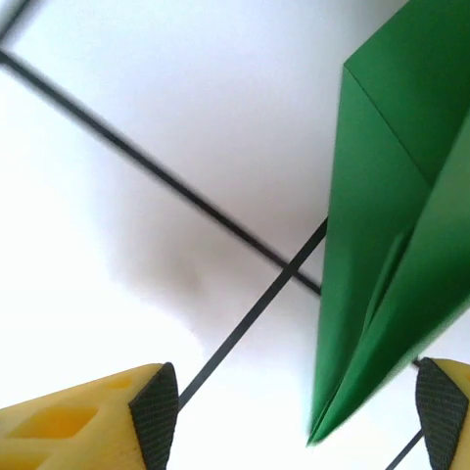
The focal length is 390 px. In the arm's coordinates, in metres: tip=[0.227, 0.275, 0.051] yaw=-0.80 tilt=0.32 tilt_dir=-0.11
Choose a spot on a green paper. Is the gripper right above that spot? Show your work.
Green paper: pixel (468, 152)
Going straight down, the gripper lands at: (264, 309)
Error right in the picture ~ 0.072 m
Error up in the picture ~ 0.051 m
Picture right, in the arm's axes = (cos(yaw), sin(yaw)) = (cos(-0.80), sin(-0.80)) = (0.697, -0.717)
Picture up, in the arm's axes = (-sin(yaw), cos(yaw)) = (0.717, 0.697)
Move = error right * picture right + error up * picture up = 0.072 * (0.697, -0.717) + 0.051 * (0.717, 0.697) = (0.087, -0.016) m
Target = tip + move = (0.227, 0.275) + (0.087, -0.016) = (0.314, 0.259) m
Length of the move = sqrt(0.087**2 + (-0.016)**2) = 0.088 m
Lined up (within 0.02 m)? 0.088 >= 0.02, so no
